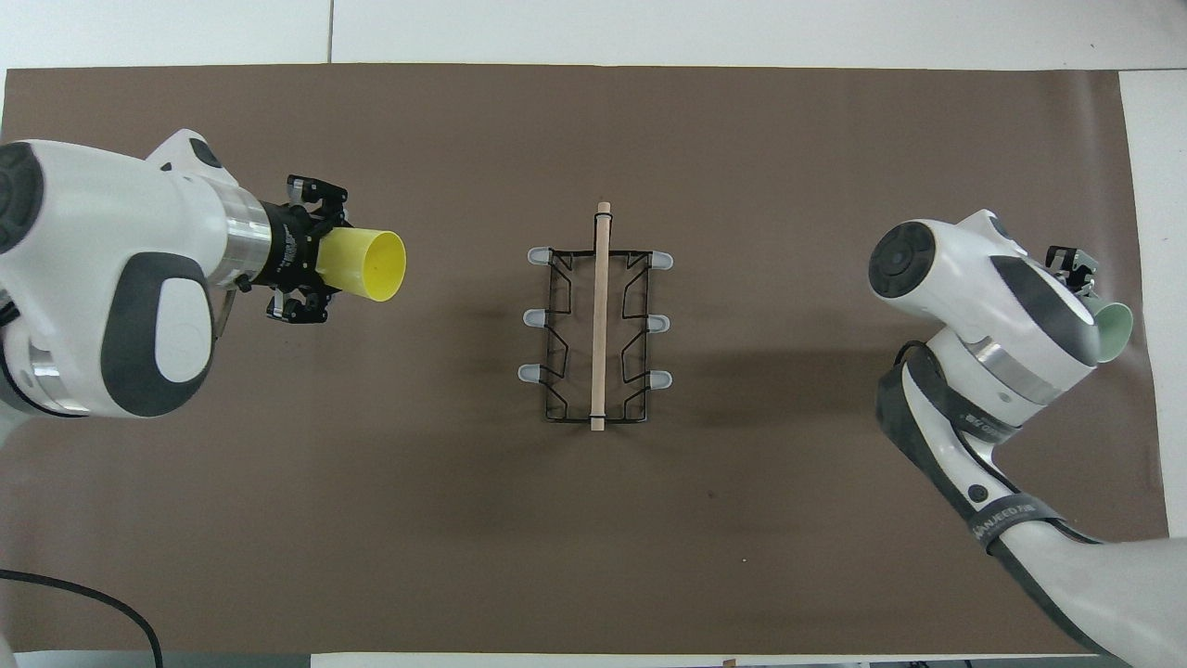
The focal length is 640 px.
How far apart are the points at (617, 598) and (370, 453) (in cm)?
37.5
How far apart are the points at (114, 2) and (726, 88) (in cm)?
89.3
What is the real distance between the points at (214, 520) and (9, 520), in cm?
27.0
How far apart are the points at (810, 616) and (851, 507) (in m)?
0.15
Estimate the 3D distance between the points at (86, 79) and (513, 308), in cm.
70.4
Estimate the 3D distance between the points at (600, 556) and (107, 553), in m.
0.64
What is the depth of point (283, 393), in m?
0.84
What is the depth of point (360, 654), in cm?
81.2
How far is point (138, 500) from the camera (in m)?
0.83
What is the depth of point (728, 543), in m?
0.82
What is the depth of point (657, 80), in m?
0.90
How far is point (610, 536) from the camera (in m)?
0.82
